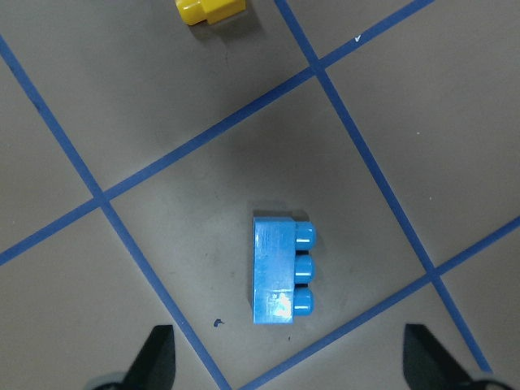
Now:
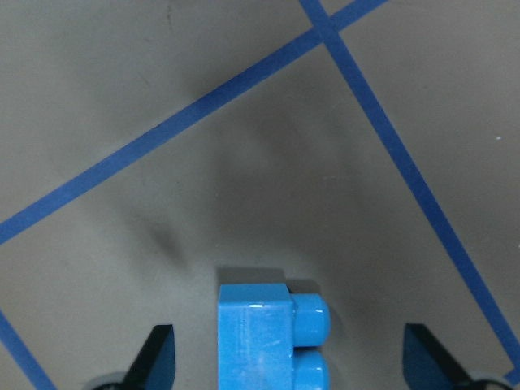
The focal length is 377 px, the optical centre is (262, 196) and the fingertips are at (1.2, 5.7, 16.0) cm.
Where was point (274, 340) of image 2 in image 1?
[285, 245]
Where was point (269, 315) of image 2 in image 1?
[282, 231]
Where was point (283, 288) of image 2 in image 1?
[289, 218]
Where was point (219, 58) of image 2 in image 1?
[254, 83]
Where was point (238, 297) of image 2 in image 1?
[265, 220]
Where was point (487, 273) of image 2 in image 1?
[410, 214]
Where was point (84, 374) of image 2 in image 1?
[173, 268]
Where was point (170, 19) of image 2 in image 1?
[227, 60]
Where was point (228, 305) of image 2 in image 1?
[260, 224]
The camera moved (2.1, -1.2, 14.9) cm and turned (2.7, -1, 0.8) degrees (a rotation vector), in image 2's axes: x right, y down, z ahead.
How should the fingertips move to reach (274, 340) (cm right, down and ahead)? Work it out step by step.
Match in image 1: (285, 245)
Lens distortion: small
Corrected for the turn = (285, 245) rotated by (-2.7, 1, -0.8) degrees = (293, 263)
Parallax in y = 263 - 340 = -77 px
Pixels from centre = 263 - 196 = 67 px
Depth = (focal length * move down - pixels from centre * move ahead) / parallax = (377 * (-1.2) - 67 * 14.9) / (-77) = (-452.4 - 998.3) / (-77) = -1450.7 / (-77) = 18.8 cm
Right of the camera = (x - centre x) * depth / focal length = (274 - 262) * 18.8 / 377 = 0.6 cm
Down from the camera = (y - centre y) * depth / focal length = (340 - 196) * 18.8 / 377 = 7.2 cm
Offset = (right, down, depth) - fingertips = (0.6, 7.2, 18.8) - (1.2, 5.7, 16.0) = (-0.6, 1.5, 2.8) cm
Between the fingers? no
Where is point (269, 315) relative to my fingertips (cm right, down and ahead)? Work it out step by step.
Match in image 1: (282, 231)
Lens distortion: small
Corrected for the turn = (282, 231) rotated by (-2.7, 1, -0.8) degrees = (289, 249)
Parallax in y = 249 - 315 = -66 px
Pixels from centre = 249 - 196 = 53 px
Depth = (focal length * move down - pixels from centre * move ahead) / parallax = (377 * (-1.2) - 53 * 14.9) / (-66) = (-452.4 - 789.7) / (-66) = -1242.1 / (-66) = 18.8 cm
Right of the camera = (x - centre x) * depth / focal length = (269 - 262) * 18.8 / 377 = 0.3 cm
Down from the camera = (y - centre y) * depth / focal length = (315 - 196) * 18.8 / 377 = 5.9 cm
Offset = (right, down, depth) - fingertips = (0.3, 5.9, 18.8) - (1.2, 5.7, 16.0) = (-0.9, 0.2, 2.8) cm
Between the fingers? no
